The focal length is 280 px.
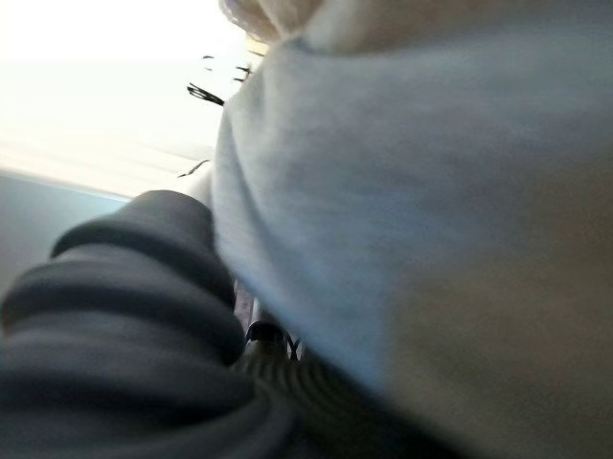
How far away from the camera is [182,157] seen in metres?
1.30

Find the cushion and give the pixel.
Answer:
(431, 191)
